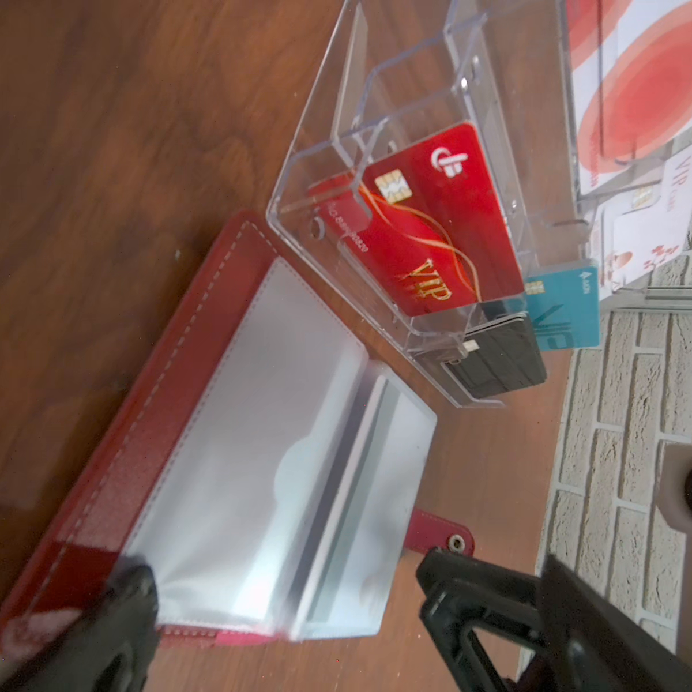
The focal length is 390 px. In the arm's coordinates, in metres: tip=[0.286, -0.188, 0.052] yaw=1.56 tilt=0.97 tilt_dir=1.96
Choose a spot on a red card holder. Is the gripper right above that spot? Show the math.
Red card holder: pixel (61, 582)
Going straight down, the gripper lands at: (256, 538)
Offset right in the picture ≈ -0.045 m
Offset up in the picture ≈ 0.011 m, ignoring height (the point only appears below the landing spot because of the viewpoint)
Picture right, in the arm's axes = (cos(yaw), sin(yaw)) = (cos(1.56), sin(1.56)) = (0.011, 1.000)
Picture up, in the arm's axes = (-sin(yaw), cos(yaw)) = (-1.000, 0.011)
Move = offset right * picture right + offset up * picture up = -0.045 * (0.011, 1.000) + 0.011 * (-1.000, 0.011) = (-0.011, -0.045) m
New position = tip + move = (0.286, -0.188) + (-0.011, -0.045) = (0.275, -0.233) m
Distance to move = sqrt((-0.011)^2 + (-0.045)^2) = 0.046 m
Lined up (within 0.02 m)? 0.046 >= 0.02, so no
